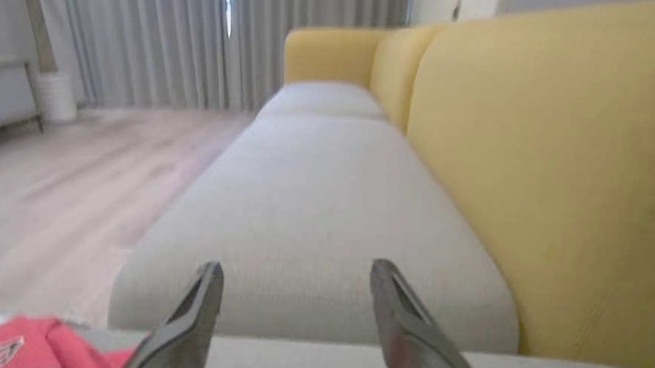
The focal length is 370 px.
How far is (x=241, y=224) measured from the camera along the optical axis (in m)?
0.551

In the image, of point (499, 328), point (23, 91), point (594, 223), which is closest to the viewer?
point (594, 223)

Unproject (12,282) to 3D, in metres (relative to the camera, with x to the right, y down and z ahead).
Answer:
(-0.901, 0.273, 0.924)

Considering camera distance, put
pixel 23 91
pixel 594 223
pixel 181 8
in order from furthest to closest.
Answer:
1. pixel 181 8
2. pixel 23 91
3. pixel 594 223

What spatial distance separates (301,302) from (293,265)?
2.08 inches

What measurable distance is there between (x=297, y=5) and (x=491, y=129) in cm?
291.5

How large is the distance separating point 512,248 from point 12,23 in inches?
139.41

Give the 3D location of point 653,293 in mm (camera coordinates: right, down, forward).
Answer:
(337, 113, 387)

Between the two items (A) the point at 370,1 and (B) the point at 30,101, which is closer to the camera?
(B) the point at 30,101

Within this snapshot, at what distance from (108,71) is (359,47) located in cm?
235.8

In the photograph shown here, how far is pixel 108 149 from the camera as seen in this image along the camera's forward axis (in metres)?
2.151

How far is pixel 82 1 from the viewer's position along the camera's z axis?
10.360 feet

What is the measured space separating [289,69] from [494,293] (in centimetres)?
236.3

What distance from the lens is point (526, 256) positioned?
0.522 metres

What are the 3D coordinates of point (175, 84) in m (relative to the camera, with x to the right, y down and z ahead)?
(-1.393, -0.905, 3.396)

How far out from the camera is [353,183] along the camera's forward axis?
2.435ft

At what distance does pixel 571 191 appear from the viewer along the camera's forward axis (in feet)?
1.508

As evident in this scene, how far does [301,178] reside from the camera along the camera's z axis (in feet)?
2.438

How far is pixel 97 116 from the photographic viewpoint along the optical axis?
3047 mm

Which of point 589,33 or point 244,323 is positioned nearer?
point 244,323

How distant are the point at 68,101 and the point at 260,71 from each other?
1569mm

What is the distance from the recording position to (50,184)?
5.234ft
